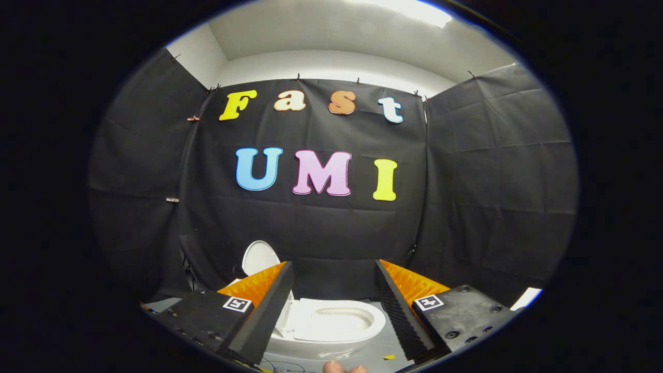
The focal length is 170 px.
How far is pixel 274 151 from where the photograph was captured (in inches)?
38.80

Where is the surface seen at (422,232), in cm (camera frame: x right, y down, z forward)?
(63.1, 32.6, 110.1)

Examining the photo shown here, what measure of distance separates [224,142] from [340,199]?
0.91m

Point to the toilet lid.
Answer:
(259, 257)

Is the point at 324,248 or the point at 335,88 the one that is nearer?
the point at 324,248

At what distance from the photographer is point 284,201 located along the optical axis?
0.97 meters

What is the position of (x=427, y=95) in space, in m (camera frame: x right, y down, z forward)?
(0.936, -1.156, 1.280)

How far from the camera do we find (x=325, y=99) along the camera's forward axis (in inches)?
42.41

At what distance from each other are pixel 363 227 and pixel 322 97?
3.591ft

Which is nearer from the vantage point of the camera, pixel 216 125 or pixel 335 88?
pixel 216 125

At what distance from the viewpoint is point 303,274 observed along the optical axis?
95.1 cm

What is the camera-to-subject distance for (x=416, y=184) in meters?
1.11

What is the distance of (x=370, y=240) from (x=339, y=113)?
40.00 inches

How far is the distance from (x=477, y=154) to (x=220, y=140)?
168.6 centimetres

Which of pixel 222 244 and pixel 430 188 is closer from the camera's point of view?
pixel 222 244

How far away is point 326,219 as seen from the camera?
997 millimetres

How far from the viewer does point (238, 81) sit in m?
1.02

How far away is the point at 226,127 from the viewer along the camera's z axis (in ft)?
3.11
